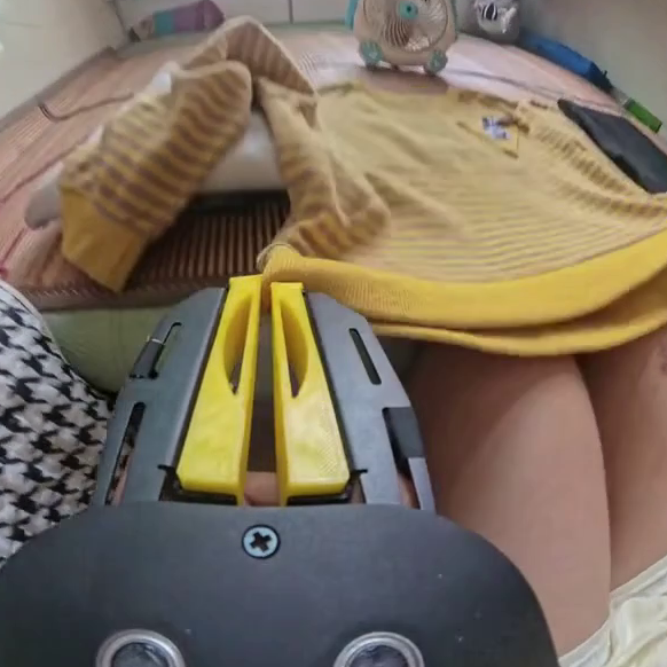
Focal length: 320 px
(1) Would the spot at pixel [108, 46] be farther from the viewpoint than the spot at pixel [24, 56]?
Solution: yes
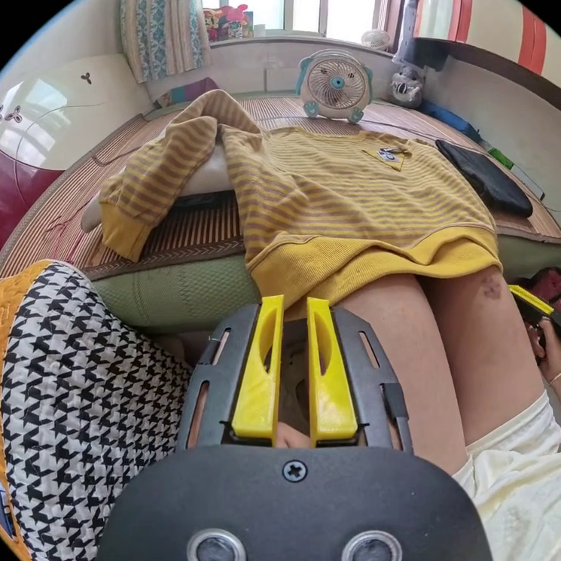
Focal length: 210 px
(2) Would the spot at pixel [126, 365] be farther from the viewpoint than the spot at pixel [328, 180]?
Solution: no
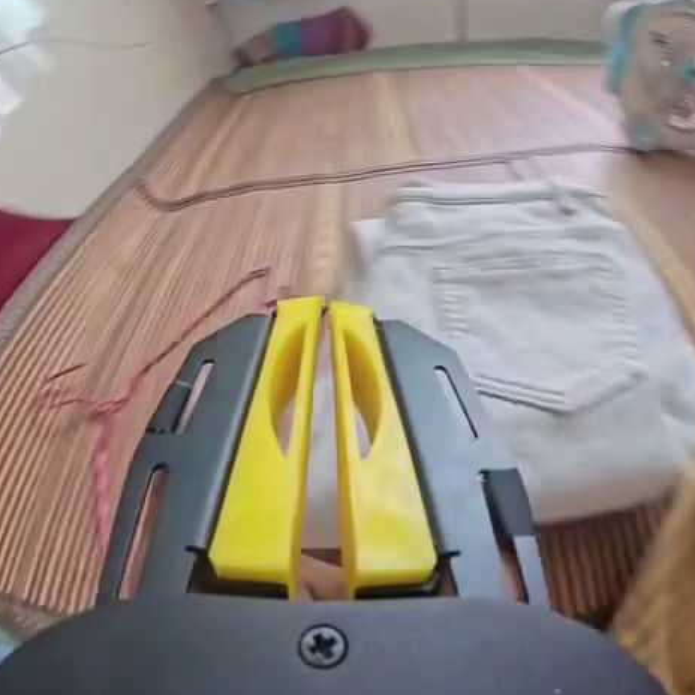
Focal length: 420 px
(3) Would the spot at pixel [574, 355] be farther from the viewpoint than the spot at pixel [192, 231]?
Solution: no
